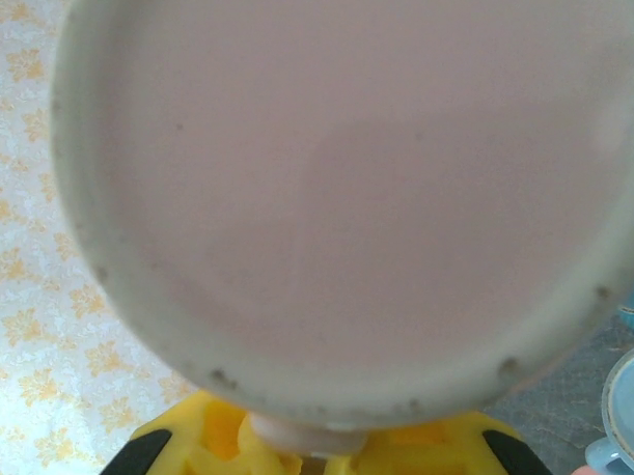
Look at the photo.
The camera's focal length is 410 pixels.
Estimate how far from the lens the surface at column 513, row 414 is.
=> Close to 18.7 in.
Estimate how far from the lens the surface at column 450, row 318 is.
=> Close to 1.9 in.
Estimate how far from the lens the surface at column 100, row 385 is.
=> Close to 25.3 in.
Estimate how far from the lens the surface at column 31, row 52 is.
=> Close to 24.9 in.
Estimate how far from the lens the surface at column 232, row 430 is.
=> Close to 2.6 in.
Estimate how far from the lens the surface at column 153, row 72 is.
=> Close to 2.1 in.
